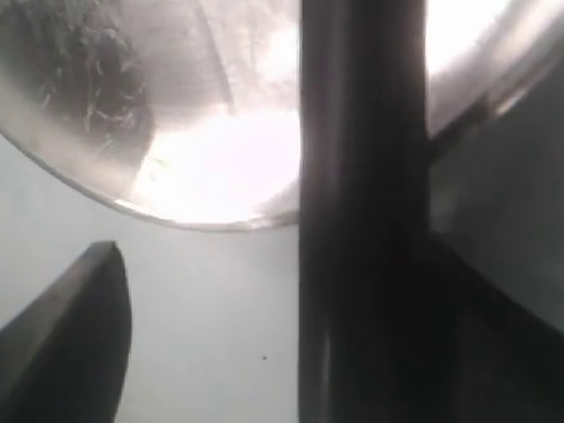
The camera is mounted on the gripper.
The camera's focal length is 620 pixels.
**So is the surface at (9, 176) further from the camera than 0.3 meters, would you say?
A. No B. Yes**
A

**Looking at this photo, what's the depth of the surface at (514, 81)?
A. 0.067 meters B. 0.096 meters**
B

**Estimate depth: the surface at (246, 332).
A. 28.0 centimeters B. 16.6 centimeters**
B

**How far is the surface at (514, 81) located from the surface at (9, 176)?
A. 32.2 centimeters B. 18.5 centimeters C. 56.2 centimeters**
B

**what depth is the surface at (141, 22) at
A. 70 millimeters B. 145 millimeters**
B

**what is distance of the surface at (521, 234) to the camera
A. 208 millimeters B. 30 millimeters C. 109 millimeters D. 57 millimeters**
C

